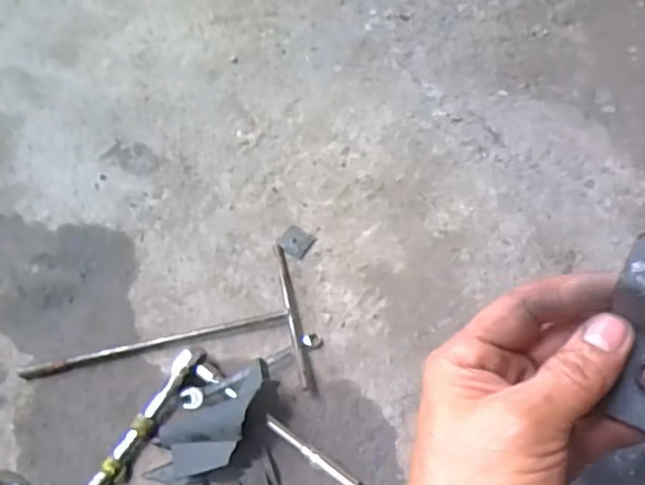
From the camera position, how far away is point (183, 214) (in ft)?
2.496

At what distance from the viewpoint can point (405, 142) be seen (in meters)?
0.794

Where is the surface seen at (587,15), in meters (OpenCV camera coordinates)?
(0.368, -0.313, 0.877)

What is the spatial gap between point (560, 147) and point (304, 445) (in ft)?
1.574

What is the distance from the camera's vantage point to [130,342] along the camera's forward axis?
0.686m

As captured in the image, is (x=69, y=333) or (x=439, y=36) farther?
(x=439, y=36)

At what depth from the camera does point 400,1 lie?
0.910 metres

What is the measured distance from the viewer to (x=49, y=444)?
2.080 ft

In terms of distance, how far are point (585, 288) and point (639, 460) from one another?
129 millimetres

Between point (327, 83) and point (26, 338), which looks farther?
point (327, 83)

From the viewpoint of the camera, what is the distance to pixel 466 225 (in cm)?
72.9

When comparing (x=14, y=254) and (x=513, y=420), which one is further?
(x=14, y=254)

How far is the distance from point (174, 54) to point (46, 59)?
0.184 m

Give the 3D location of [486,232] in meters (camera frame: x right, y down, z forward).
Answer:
(0.191, -0.011, 0.721)

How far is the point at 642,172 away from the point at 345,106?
37.6 centimetres

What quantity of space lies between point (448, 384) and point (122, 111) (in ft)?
2.363

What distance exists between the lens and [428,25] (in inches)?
34.95

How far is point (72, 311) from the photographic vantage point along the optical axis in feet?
2.301

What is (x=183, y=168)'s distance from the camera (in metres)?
0.797

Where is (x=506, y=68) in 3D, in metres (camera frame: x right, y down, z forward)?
(0.247, -0.231, 0.844)

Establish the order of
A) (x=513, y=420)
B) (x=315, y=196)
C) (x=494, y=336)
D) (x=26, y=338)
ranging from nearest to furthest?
(x=513, y=420) → (x=494, y=336) → (x=26, y=338) → (x=315, y=196)

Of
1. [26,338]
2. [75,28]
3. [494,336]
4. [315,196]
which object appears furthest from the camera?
[75,28]

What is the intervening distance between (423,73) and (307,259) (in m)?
0.315
